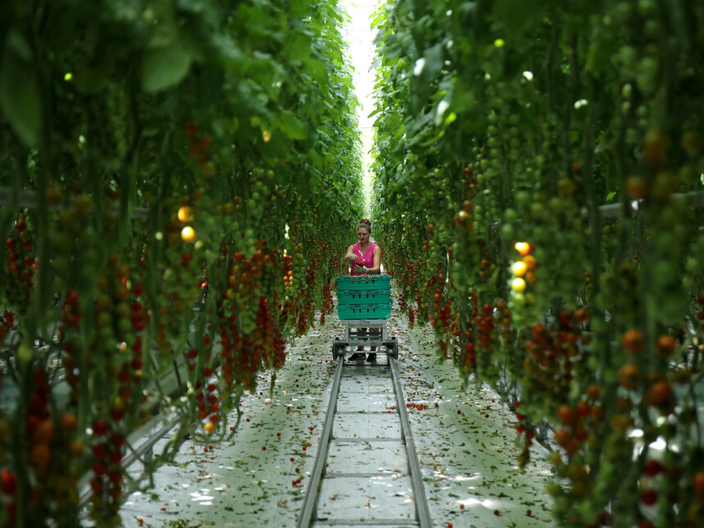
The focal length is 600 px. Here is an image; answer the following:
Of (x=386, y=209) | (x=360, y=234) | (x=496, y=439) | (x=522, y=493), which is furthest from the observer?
(x=386, y=209)

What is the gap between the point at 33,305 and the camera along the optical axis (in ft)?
3.86

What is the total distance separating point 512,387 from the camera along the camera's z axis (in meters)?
2.30

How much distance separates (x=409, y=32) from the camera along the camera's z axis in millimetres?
2164

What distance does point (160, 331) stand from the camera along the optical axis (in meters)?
1.76

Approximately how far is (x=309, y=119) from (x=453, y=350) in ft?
4.66

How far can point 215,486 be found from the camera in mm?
3322

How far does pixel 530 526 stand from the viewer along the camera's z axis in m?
2.79

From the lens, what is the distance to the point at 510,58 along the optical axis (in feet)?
4.65

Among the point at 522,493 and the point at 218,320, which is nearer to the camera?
the point at 218,320

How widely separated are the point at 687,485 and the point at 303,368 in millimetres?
5572

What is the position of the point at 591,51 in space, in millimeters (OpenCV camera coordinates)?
(467, -416, 1159)

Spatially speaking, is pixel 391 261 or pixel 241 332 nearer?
pixel 241 332

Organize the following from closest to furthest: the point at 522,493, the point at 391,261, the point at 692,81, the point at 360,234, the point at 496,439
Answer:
the point at 692,81 → the point at 522,493 → the point at 496,439 → the point at 360,234 → the point at 391,261

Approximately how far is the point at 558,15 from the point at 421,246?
5529 mm

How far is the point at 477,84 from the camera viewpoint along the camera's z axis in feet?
4.96

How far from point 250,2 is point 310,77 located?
1425 mm

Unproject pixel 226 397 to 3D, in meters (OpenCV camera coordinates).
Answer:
(-0.50, 0.53, 2.39)

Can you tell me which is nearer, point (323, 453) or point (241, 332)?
point (241, 332)

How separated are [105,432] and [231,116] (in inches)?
32.8

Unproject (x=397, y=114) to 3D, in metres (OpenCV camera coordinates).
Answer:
(0.30, -0.98, 3.91)

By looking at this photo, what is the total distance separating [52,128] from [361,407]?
4.02 m

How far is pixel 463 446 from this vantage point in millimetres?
3959
